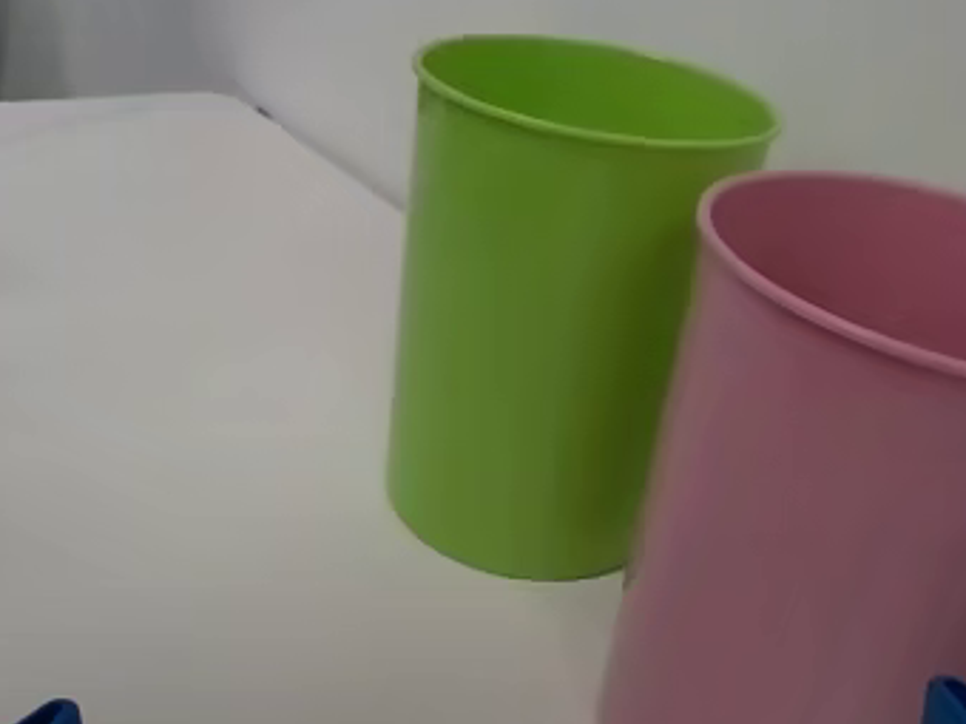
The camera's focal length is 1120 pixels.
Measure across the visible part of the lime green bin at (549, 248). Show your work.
True size ≈ 26.4 cm
Edges: (563, 577), (599, 47)
Apparent size = √((599 - 563)² + (577 - 47)²) = 531 px
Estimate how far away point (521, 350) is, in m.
0.476
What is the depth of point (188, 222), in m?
0.847
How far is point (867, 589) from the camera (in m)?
0.331
